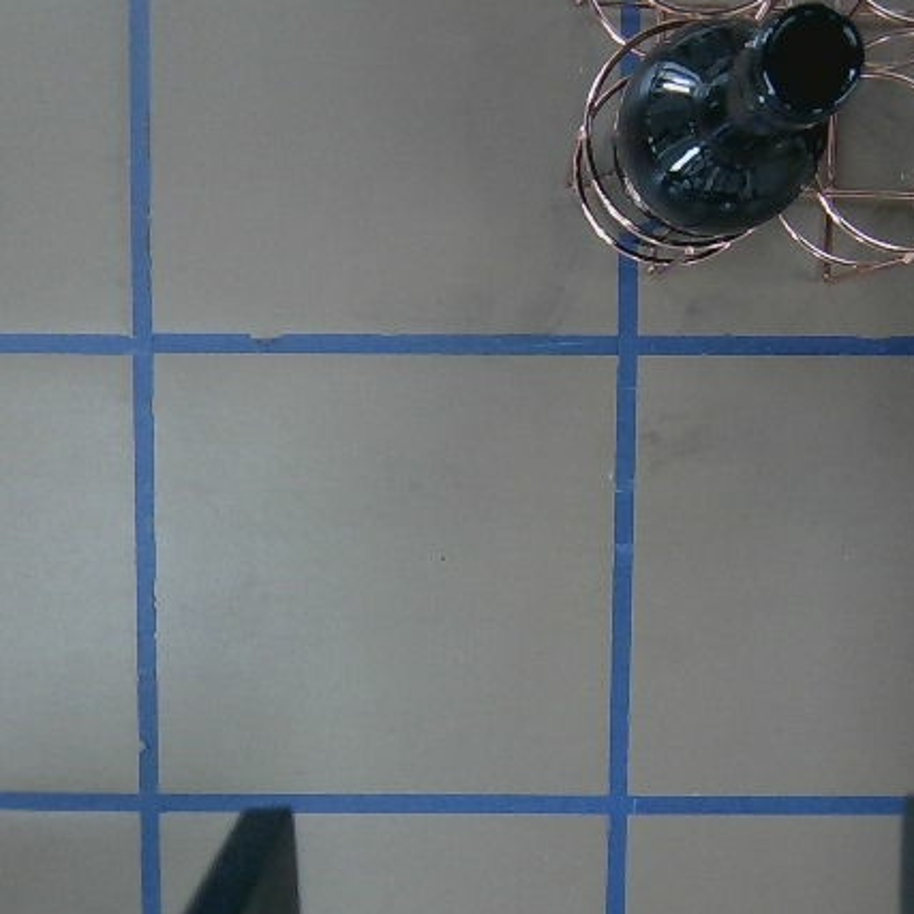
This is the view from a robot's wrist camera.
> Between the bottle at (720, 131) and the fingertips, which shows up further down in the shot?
The fingertips
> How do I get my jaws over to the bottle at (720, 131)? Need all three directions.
Right by 0.050 m, up by 0.146 m, forward by 0.161 m
